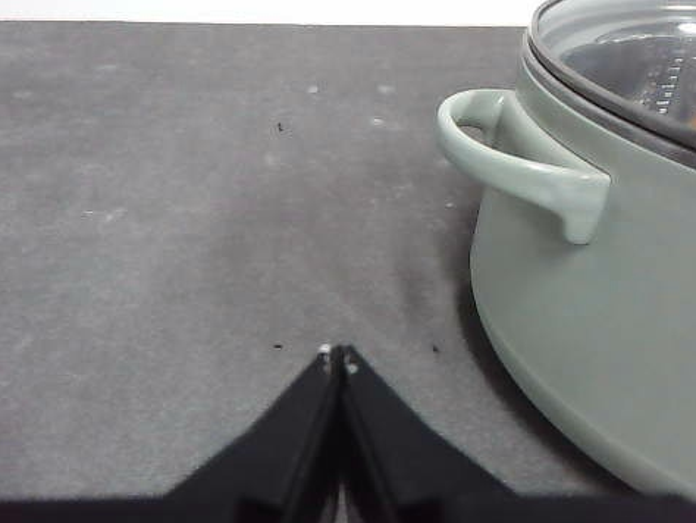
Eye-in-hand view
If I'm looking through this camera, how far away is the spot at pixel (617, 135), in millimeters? 195 millimeters
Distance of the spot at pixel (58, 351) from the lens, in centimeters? 29.6 centimeters
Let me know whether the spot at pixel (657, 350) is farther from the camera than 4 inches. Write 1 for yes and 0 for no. 1
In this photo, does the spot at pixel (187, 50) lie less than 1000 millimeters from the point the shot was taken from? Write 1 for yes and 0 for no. 1
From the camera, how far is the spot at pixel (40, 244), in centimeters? 36.5 centimeters
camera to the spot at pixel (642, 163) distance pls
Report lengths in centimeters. 18.8 centimeters
